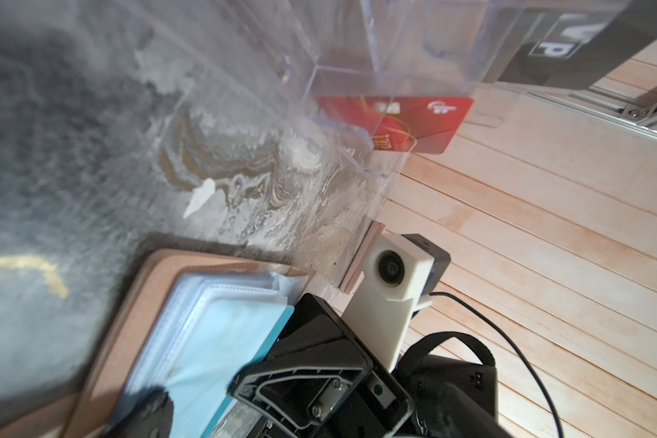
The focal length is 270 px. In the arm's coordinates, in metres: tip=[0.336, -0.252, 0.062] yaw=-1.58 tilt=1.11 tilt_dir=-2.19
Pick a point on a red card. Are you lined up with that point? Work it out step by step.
Red card: pixel (405, 113)
Going straight down, the gripper lands at: (213, 341)
Error right in the picture ≈ 0.097 m
Error up in the picture ≈ 0.045 m
Picture right, in the arm's axes = (cos(yaw), sin(yaw)) = (cos(-1.58), sin(-1.58)) = (-0.009, -1.000)
Picture up, in the arm's axes = (-sin(yaw), cos(yaw)) = (1.000, -0.009)
Move = error right × picture right + error up × picture up = 0.097 × (-0.009, -1.000) + 0.045 × (1.000, -0.009) = (0.044, -0.097) m
New position = tip + move = (0.336, -0.252) + (0.044, -0.097) = (0.380, -0.349) m
Length of the move = √(0.044² + (-0.097)²) = 0.107 m
Lined up (within 0.02 m)? 0.107 ≥ 0.02, so no
